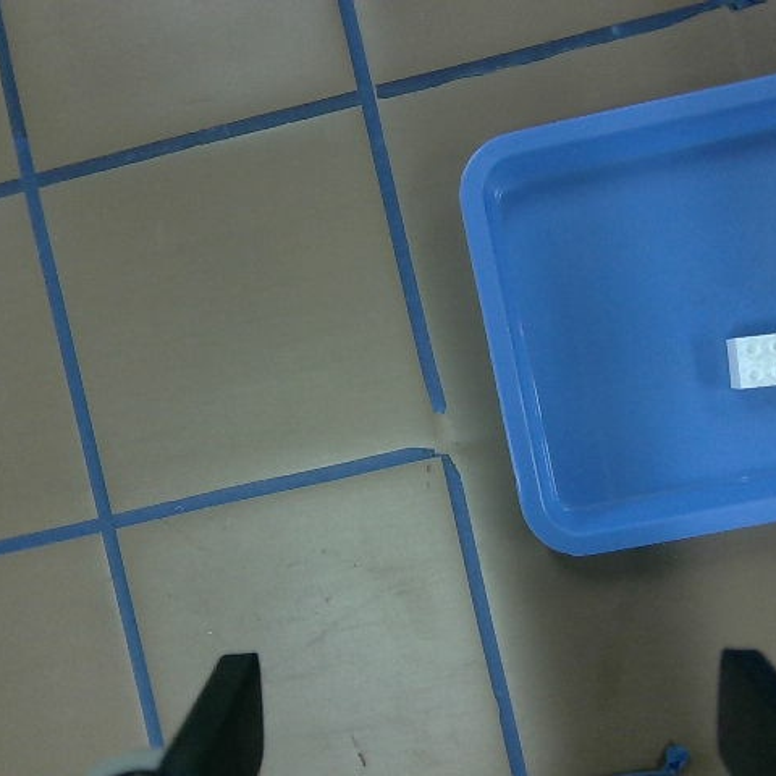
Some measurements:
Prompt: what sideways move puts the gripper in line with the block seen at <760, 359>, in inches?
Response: 7.4 in to the right.

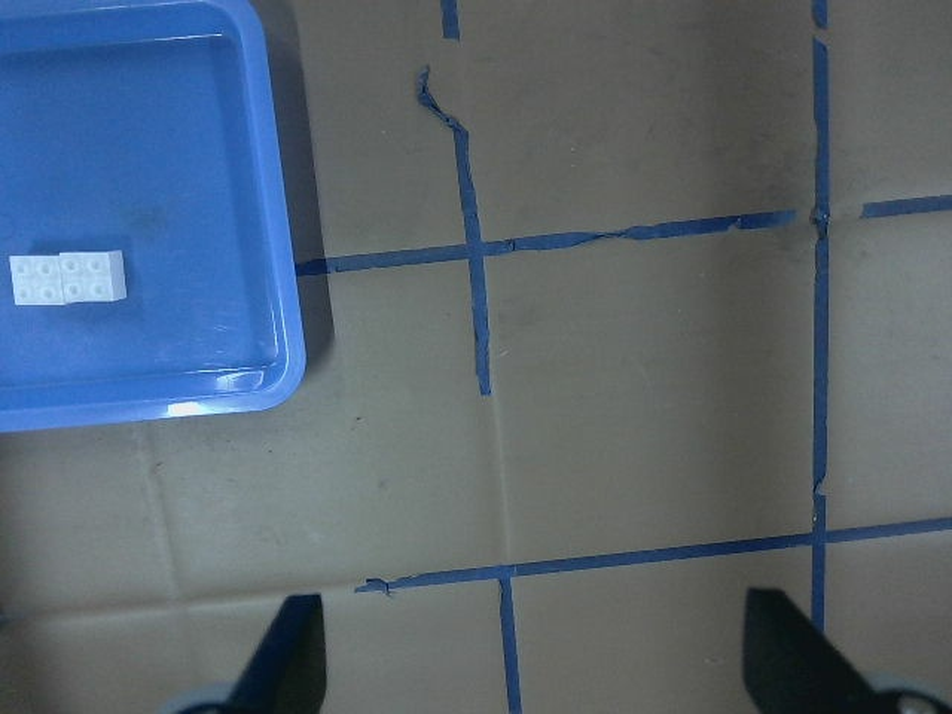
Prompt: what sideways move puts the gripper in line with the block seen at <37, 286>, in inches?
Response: 11.7 in to the left.

